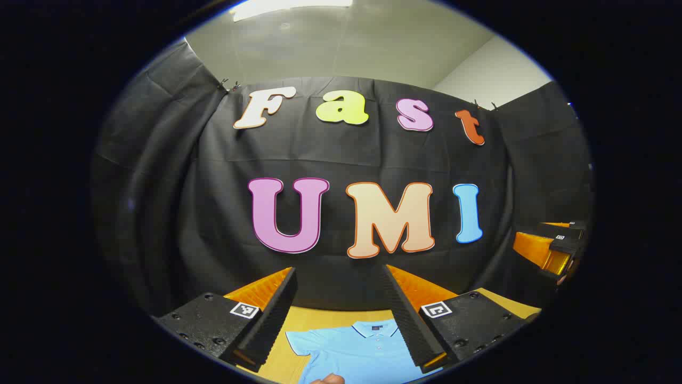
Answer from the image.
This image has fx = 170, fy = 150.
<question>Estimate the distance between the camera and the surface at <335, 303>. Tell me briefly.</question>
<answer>It's about 538 mm away.</answer>
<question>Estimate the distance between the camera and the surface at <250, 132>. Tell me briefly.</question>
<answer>It's about 656 mm away.</answer>
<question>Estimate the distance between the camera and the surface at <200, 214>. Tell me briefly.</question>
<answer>It's about 566 mm away.</answer>
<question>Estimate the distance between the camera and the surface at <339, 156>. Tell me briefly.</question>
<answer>It's about 628 mm away.</answer>
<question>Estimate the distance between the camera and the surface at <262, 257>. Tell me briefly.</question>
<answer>It's about 552 mm away.</answer>
